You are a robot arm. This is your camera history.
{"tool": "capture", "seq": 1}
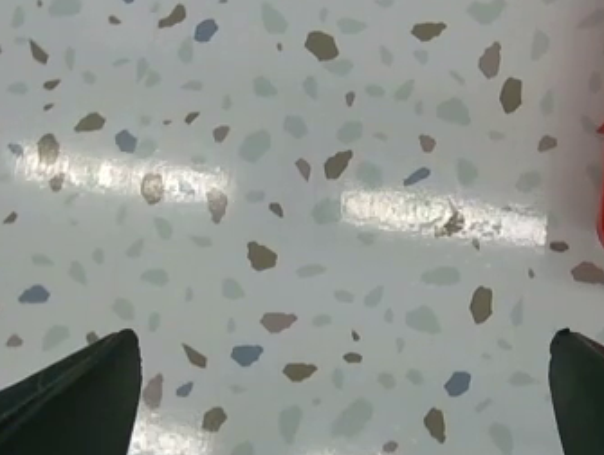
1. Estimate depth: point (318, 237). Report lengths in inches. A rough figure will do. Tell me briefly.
Around 16 inches.
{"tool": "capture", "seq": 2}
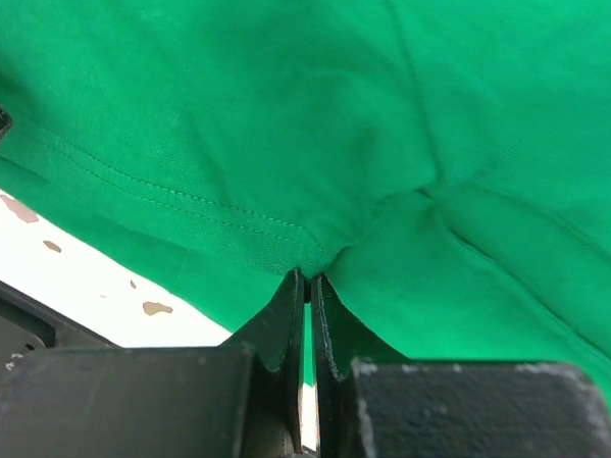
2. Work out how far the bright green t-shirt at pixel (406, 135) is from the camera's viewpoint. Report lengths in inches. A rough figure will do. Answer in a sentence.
I'd say 4 inches.
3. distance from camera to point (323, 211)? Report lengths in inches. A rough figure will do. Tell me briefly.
Maybe 5 inches.
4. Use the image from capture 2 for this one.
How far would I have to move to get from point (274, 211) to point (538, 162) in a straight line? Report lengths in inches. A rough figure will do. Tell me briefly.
Somewhere around 3 inches.
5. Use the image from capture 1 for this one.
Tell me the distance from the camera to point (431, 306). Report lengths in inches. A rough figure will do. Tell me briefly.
Roughly 15 inches.
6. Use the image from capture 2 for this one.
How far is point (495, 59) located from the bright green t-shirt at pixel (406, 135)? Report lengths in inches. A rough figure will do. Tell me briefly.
Around 1 inch, point to point.
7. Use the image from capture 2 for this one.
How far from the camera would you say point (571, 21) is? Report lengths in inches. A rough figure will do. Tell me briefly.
4 inches or so.
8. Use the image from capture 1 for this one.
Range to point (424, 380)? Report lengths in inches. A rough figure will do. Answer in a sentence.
It's 15 inches away.
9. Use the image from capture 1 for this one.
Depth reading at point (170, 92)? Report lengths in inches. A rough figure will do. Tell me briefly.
About 17 inches.
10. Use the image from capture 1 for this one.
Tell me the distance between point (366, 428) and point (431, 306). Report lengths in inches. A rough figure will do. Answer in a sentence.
They're about 3 inches apart.
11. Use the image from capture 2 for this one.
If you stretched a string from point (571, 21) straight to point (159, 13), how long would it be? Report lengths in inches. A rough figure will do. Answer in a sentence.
They're about 4 inches apart.
